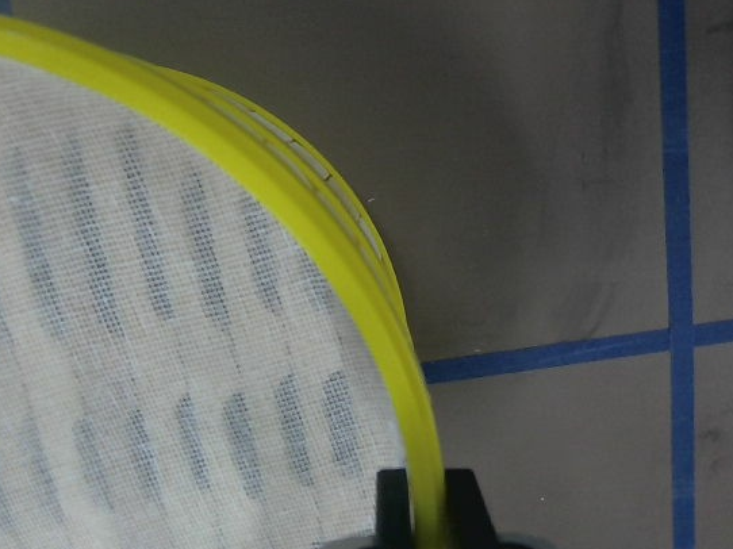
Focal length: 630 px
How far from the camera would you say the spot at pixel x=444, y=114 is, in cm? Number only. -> 23.5
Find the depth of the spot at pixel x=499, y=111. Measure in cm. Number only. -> 23.5
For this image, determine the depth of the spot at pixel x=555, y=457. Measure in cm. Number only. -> 26.8
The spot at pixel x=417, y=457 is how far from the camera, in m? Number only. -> 0.135
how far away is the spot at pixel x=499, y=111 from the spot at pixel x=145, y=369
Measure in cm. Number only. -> 15.5
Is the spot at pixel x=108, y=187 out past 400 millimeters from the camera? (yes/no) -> No.
